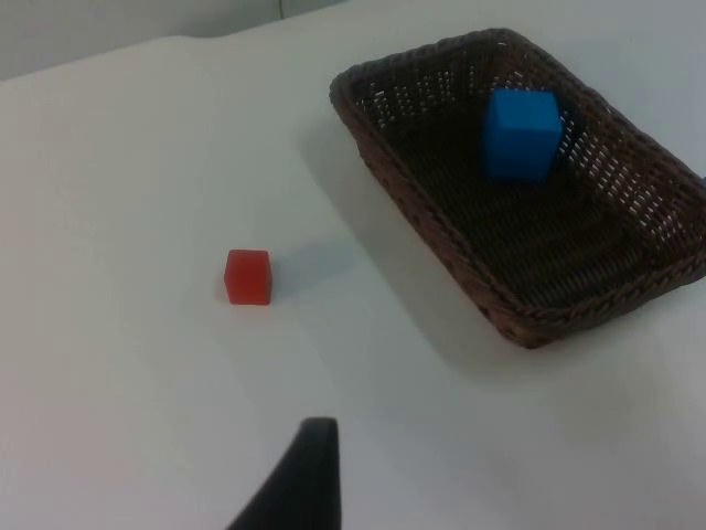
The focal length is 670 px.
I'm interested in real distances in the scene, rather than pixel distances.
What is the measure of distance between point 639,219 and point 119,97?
479 millimetres

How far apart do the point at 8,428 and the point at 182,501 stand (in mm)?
127

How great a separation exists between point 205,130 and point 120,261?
0.163m

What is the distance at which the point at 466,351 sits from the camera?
46.7cm

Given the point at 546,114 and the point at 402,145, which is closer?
the point at 546,114

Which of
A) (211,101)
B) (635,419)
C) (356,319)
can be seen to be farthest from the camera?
(211,101)

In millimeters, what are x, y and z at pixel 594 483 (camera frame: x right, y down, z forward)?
(141, 123, 408)

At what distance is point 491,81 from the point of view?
0.611 meters

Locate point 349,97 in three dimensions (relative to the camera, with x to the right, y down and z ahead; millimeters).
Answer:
(-6, -142, 535)

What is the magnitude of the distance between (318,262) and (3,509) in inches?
10.24

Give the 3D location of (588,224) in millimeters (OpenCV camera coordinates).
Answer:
(179, -41, 528)

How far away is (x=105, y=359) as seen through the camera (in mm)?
465

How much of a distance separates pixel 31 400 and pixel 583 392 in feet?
1.182

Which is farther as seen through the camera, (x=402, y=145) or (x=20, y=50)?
(x=20, y=50)

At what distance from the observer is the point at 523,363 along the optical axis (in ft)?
1.510

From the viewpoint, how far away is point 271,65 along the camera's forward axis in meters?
0.685

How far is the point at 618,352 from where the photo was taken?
46.6cm

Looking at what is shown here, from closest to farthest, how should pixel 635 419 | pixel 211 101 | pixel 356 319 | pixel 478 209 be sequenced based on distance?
pixel 635 419, pixel 356 319, pixel 478 209, pixel 211 101

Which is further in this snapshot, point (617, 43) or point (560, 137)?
point (617, 43)

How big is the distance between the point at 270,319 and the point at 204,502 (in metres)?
0.135

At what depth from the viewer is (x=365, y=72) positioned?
1.831ft

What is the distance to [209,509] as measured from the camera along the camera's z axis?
15.70 inches

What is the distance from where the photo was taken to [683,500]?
40.0 cm
